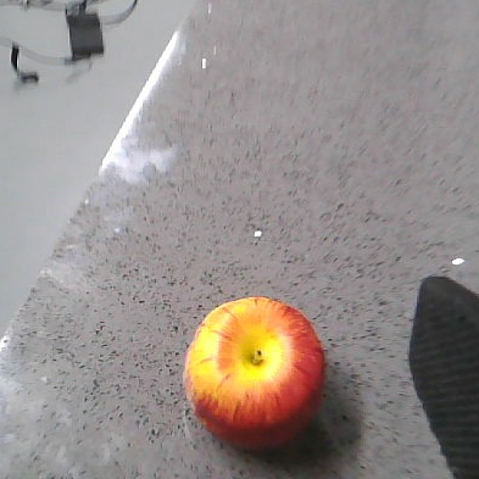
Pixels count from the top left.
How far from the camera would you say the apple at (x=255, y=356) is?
I'd estimate 0.300 meters.

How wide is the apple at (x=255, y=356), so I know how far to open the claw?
0.069 meters wide.

